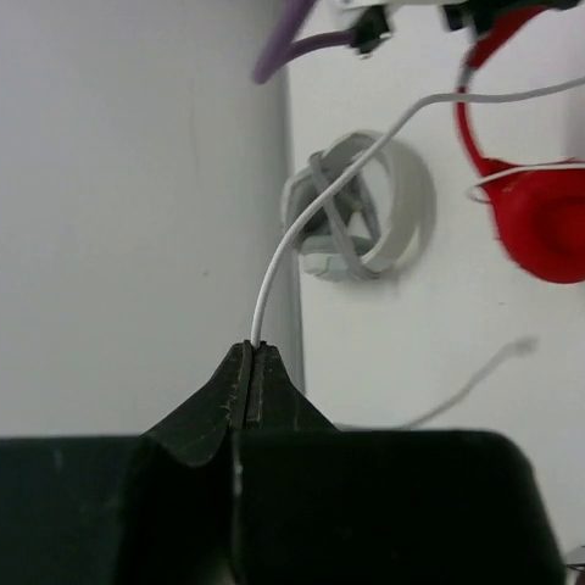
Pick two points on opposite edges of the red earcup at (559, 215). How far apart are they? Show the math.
Real size: about 7.7 cm
Endpoints: (559, 170), (561, 282)
Apparent size = sqrt((561 - 559)^2 + (282 - 170)^2) = 112 px
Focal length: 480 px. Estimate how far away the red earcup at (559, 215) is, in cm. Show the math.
Distance = focal length * real size / apparent size = 480 * 7.7 / 112 = 33.0 cm
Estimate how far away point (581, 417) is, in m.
0.431
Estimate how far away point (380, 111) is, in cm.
61.4
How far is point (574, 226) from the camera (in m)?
0.316
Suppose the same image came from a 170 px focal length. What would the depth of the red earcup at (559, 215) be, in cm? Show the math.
Distance = focal length * real size / apparent size = 170 * 7.7 / 112 = 11.7 cm
